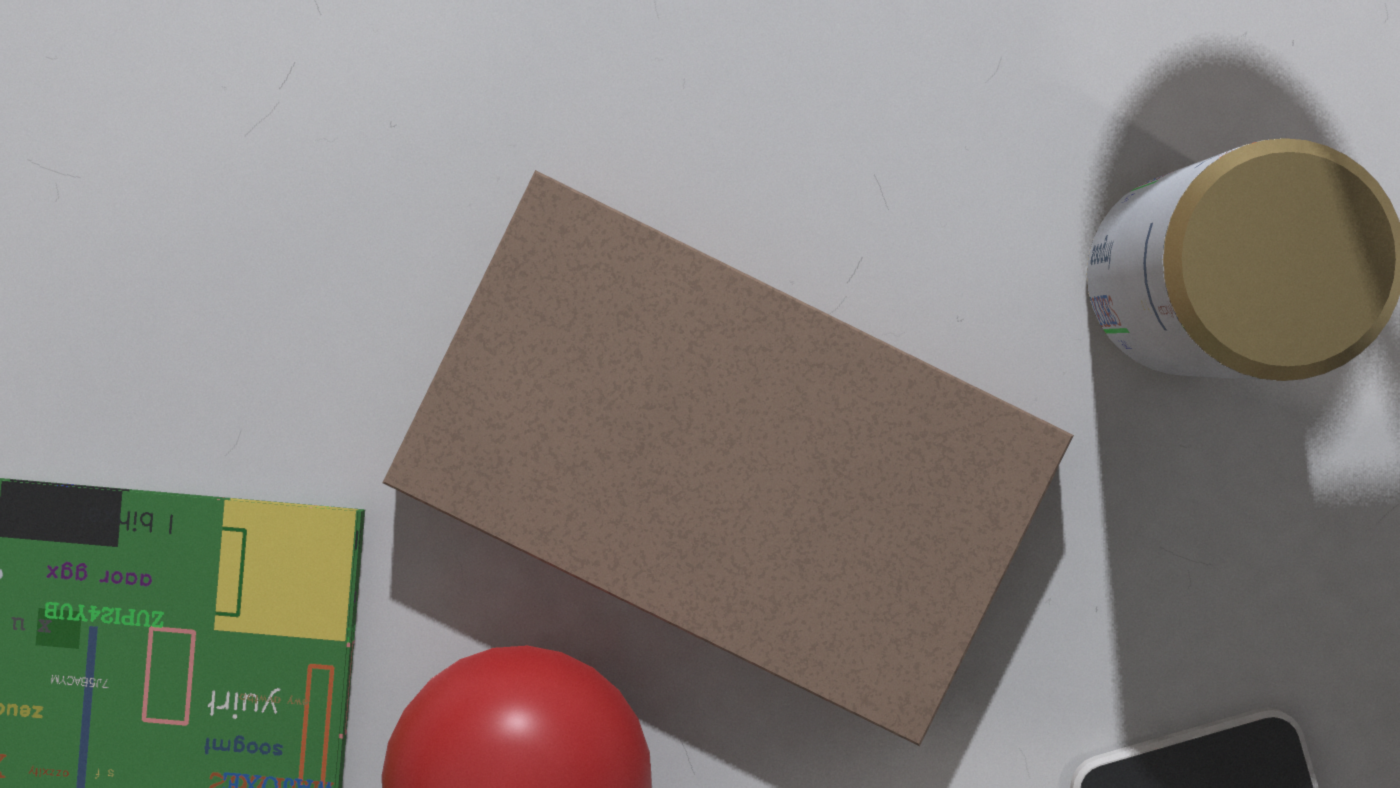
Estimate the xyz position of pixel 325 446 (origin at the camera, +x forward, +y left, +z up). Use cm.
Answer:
(69.7, 12.3, -1.7)

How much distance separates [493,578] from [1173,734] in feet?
0.751

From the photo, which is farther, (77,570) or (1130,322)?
(77,570)

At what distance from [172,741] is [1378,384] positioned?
1.348ft

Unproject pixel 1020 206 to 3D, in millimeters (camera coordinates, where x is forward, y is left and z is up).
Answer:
(696, -105, 61)

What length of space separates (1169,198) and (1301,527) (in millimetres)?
158

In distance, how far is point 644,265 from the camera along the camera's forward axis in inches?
26.11

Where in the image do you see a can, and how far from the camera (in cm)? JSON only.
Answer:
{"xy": [1249, 264], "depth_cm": 57.4}

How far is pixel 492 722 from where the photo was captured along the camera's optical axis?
62.8cm

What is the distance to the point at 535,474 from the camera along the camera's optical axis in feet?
2.180

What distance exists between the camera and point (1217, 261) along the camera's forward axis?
1.884 ft

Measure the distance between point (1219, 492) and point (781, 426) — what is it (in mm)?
151

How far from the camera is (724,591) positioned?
0.665 metres

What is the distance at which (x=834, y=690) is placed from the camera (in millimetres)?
666

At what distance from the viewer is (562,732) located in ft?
2.064

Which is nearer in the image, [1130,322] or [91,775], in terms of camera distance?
[1130,322]

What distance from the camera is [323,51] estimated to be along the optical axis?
0.694m

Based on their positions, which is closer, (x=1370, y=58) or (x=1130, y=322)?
(x=1130, y=322)
